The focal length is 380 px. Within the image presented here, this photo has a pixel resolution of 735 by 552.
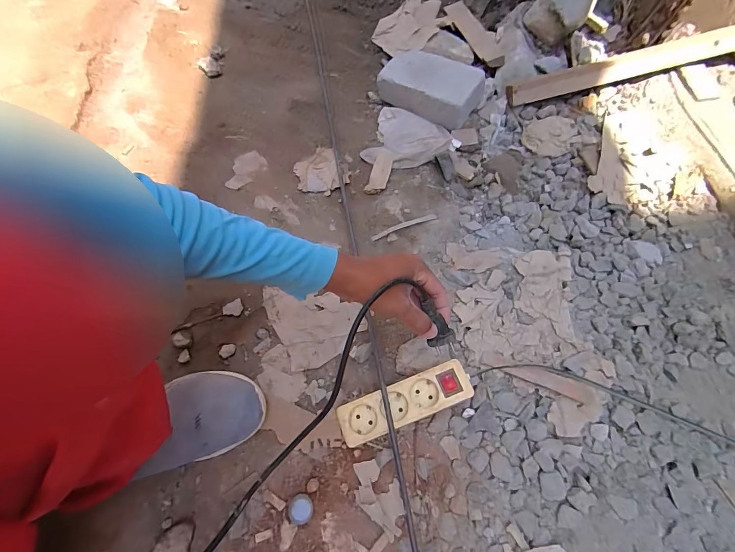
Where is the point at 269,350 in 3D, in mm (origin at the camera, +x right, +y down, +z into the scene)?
(-150, 113, 579)

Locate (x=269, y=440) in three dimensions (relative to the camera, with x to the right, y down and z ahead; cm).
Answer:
(-13.5, 22.5, 51.9)

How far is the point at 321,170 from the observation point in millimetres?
742

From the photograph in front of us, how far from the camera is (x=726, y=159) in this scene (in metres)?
0.68

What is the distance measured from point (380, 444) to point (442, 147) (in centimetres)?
55.6

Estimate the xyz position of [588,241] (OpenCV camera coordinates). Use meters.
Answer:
(0.392, -0.061, 0.674)

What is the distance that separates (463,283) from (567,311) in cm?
16.8

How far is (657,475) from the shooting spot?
498mm

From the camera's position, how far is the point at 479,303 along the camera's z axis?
62.7 centimetres

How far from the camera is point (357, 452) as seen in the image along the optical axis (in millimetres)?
522

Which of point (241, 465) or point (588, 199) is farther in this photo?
point (588, 199)

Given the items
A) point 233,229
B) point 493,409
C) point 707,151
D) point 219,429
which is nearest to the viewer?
point 233,229

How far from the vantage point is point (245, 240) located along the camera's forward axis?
0.37 metres

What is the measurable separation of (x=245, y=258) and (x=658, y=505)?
59.1 cm

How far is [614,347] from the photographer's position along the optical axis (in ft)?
1.90

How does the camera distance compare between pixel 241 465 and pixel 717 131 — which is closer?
pixel 241 465

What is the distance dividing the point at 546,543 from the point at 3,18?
4.936 ft

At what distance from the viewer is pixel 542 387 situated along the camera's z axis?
553 mm

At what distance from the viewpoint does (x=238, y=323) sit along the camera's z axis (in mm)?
601

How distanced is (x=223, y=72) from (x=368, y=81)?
1.104ft

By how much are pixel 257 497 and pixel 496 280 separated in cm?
48.7

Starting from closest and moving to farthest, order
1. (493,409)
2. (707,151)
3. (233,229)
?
(233,229), (493,409), (707,151)

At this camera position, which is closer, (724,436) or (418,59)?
(724,436)
